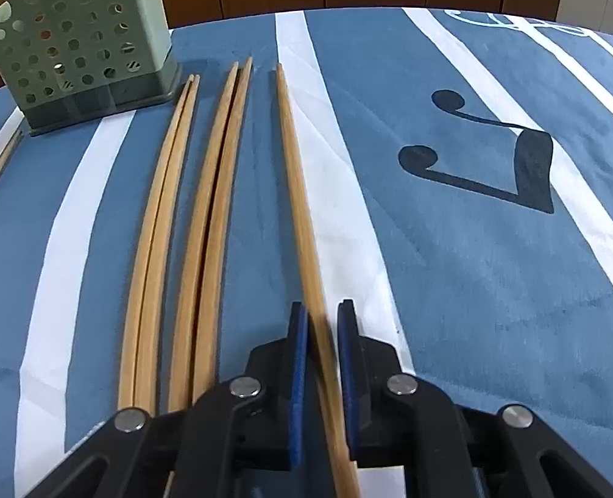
Question: Can you tell how far the surface at column 110, row 200 is from the camera (centimeters)? No need to be exact. Answer in JSON.
Answer: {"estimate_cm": 17}

Question: Checking: how far is the surface at column 427, row 195 from the surface at column 437, row 127 (centimeters)? No need to be exact. Answer in JSON.
Answer: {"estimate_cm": 6}

Question: Please verify whether the lens is less than 7 centimeters from the surface at column 427, row 195. Answer in JSON.
Answer: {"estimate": false}

Question: Along the viewing direction, how far away is the surface at column 139, row 126 (centimeters)? No need to be exact. Answer in JSON.
Answer: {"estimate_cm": 21}

Question: What's the distance to the surface at column 345, row 374 from the camera position (centimeters)? No need to be exact. Answer in JSON.
Answer: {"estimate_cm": 9}

Question: Camera-to-surface at column 101, row 228 range (centimeters)? No need to be exact. Answer in JSON.
Answer: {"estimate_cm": 16}

